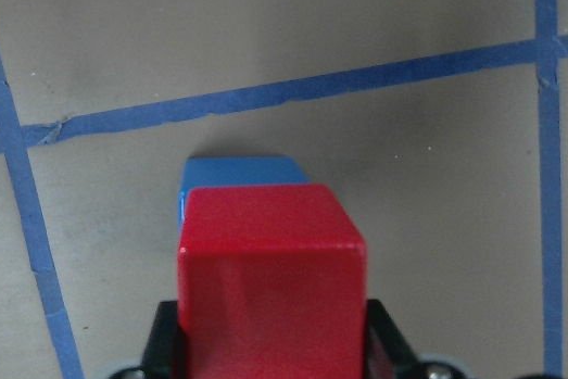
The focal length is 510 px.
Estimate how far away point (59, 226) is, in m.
0.227
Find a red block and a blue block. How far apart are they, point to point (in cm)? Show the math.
Red block: at (274, 254), depth ≈ 13.6 cm
Blue block: at (203, 173), depth ≈ 20.2 cm
Gap across the image ≈ 2.9 cm
Depth gap = 20.2 − 13.6 = 6.6 cm
Straight-line distance = √(gap across the image² + depth gap²) = √(2.9² + 6.6²) = 7.2 cm
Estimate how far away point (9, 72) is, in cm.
21.2
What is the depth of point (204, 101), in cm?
21.8
